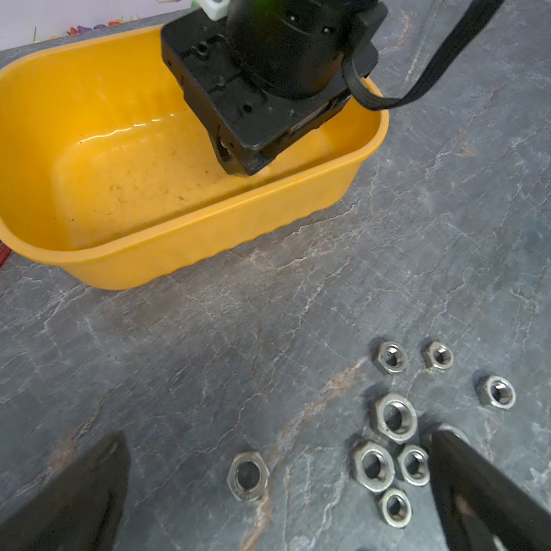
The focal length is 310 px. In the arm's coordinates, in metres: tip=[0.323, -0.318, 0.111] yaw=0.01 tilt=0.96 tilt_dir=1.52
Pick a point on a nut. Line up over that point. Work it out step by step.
Nut: pixel (248, 473)
Spot straight below the gripper: (262, 447)
Gap right in the image ~ -0.008 m
Gap up in the image ~ -0.012 m
Image right, in the arm's axes = (cos(yaw), sin(yaw)) = (cos(0.01), sin(0.01)) = (1.000, 0.010)
Image up, in the arm's axes = (-sin(yaw), cos(yaw)) = (-0.010, 1.000)
Move = gap right * image right + gap up * image up = -0.008 * (1.000, 0.010) + (-0.012) * (-0.010, 1.000) = (-0.008, -0.012) m
Target = tip + move = (0.323, -0.318) + (-0.008, -0.012) = (0.315, -0.330) m
Distance to move = sqrt((-0.008)**2 + (-0.012)**2) = 0.014 m
Lined up before moving (within 0.02 m)? 0.014 < 0.02, so yes
